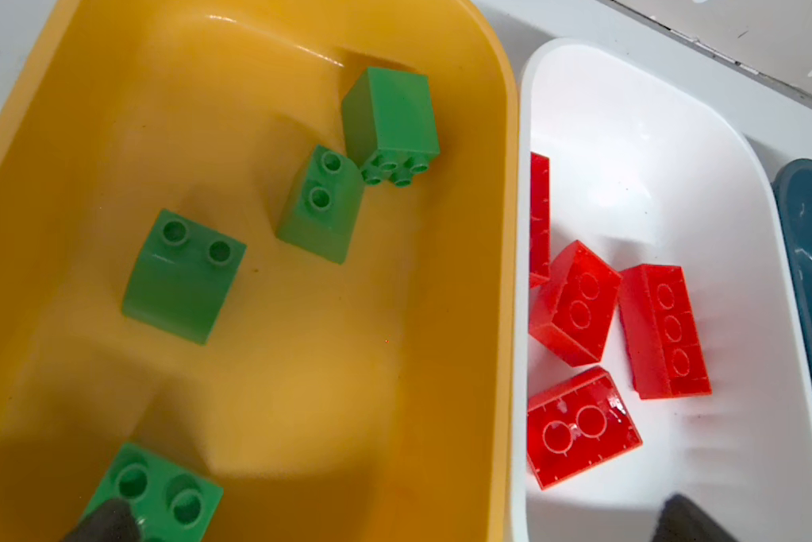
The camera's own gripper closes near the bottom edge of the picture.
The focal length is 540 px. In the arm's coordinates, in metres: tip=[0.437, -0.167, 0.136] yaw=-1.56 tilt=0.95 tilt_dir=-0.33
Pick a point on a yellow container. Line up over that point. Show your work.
Yellow container: at (228, 5)
Where the gripper would land: (248, 495)
Offset right in the picture: about -0.031 m
Offset up in the picture: about 0.188 m
Picture right, in the arm's axes = (cos(yaw), sin(yaw)) = (cos(-1.56), sin(-1.56)) = (0.011, -1.000)
Picture up, in the arm's axes = (-sin(yaw), cos(yaw)) = (1.000, 0.011)
Move = offset right * picture right + offset up * picture up = -0.031 * (0.011, -1.000) + 0.188 * (1.000, 0.011) = (0.188, 0.033) m
Goal = tip + move = (0.437, -0.167) + (0.188, 0.033) = (0.625, -0.134) m
Length of the move = sqrt(0.188^2 + 0.033^2) = 0.191 m
Already lined up (within 0.02 m)? 0.191 >= 0.02, so no
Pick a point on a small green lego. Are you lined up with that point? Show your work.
Small green lego: at (387, 105)
Where the gripper would land: (248, 495)
Offset right in the picture: about 0.039 m
Offset up in the picture: about 0.145 m
Picture right, in the arm's axes = (cos(yaw), sin(yaw)) = (cos(-1.56), sin(-1.56)) = (0.011, -1.000)
Picture up, in the arm's axes = (-sin(yaw), cos(yaw)) = (1.000, 0.011)
Move = offset right * picture right + offset up * picture up = 0.039 * (0.011, -1.000) + 0.145 * (1.000, 0.011) = (0.145, -0.037) m
Goal = tip + move = (0.437, -0.167) + (0.145, -0.037) = (0.582, -0.204) m
Length of the move = sqrt(0.145^2 + (-0.037)^2) = 0.150 m
Lined up (within 0.02 m)? 0.150 >= 0.02, so no
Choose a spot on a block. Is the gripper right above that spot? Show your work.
Block: at (191, 257)
Where the gripper would land: (248, 495)
Offset right in the picture: about -0.032 m
Offset up in the picture: about 0.070 m
Picture right, in the arm's axes = (cos(yaw), sin(yaw)) = (cos(-1.56), sin(-1.56)) = (0.011, -1.000)
Picture up, in the arm's axes = (-sin(yaw), cos(yaw)) = (1.000, 0.011)
Move = offset right * picture right + offset up * picture up = -0.032 * (0.011, -1.000) + 0.070 * (1.000, 0.011) = (0.070, 0.033) m
Goal = tip + move = (0.437, -0.167) + (0.070, 0.033) = (0.507, -0.134) m
Length of the move = sqrt(0.070^2 + 0.033^2) = 0.077 m
Lined up (within 0.02 m)? 0.077 >= 0.02, so no
